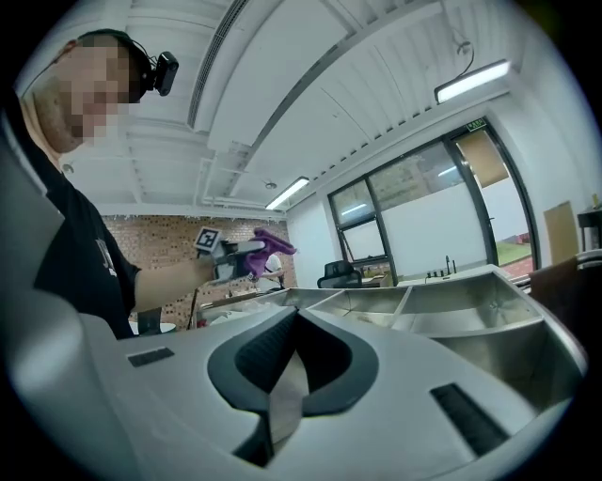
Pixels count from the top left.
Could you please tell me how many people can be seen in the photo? There is one person in the photo.
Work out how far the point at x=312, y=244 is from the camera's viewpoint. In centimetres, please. 337cm
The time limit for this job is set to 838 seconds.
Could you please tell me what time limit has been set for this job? The time limit for this job is 838 seconds.
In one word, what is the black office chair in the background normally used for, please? Sitting
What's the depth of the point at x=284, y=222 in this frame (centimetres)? 410cm
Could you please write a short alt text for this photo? A fisheye view past a gripper's dark jaws shows a person in a black shirt at work in a bright room with a brick wall.
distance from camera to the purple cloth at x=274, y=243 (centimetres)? 39cm
